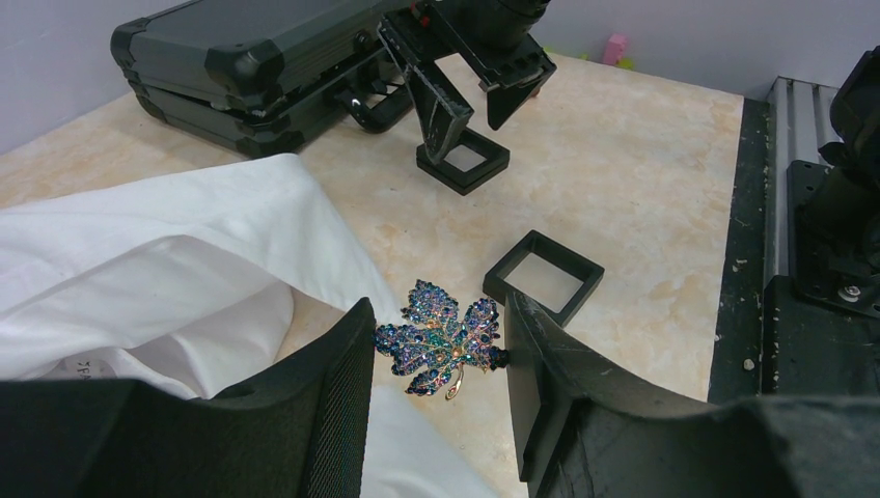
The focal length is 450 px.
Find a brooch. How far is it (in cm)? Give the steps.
Position in the image: (444, 347)
Edge pixels: (392, 365), (494, 303)
Size in pixels = √((494 - 392)² + (365 - 303)²) = 119 px
True size ≈ 3.7 cm
Distance = focal length · true size / size in pixels = 450 · 3.7 / 119 = 14.0 cm
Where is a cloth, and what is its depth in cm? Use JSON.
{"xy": [154, 265], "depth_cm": 20.7}
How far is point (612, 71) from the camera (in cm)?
62.2
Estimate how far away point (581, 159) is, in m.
0.482
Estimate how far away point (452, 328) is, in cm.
13.9
